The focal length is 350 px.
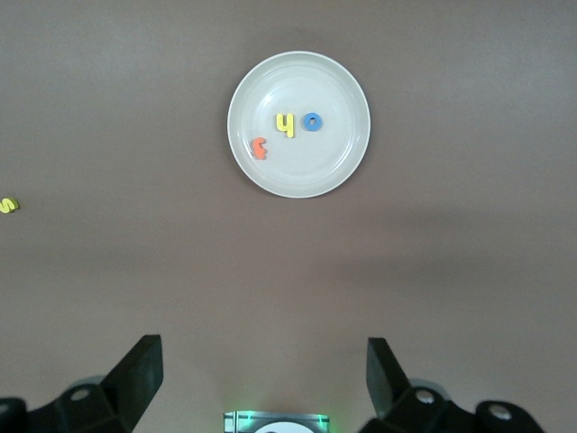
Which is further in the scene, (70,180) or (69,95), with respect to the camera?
(70,180)

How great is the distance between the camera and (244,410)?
64.1 cm

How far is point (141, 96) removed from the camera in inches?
19.47

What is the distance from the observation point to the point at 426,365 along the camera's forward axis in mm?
615

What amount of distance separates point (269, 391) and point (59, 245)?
1.425ft

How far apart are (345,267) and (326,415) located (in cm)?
29.8

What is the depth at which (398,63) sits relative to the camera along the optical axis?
48.3 cm

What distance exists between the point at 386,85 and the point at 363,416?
1.895 ft

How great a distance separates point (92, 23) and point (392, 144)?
1.475 ft

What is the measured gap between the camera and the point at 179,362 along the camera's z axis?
0.61 metres

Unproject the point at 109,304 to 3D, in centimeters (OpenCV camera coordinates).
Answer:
(-30.5, 14.6, 58.3)

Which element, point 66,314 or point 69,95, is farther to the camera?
point 66,314

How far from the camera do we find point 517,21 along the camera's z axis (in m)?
0.47

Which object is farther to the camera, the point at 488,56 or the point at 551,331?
the point at 551,331

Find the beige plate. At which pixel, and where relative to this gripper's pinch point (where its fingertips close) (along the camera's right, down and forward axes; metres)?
[325, 162], offset (0.061, -0.141, 0.352)

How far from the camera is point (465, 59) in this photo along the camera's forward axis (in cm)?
48.2

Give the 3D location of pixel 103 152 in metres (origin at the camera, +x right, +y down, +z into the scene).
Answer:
(-0.279, -0.097, 0.516)

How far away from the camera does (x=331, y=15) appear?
468 millimetres
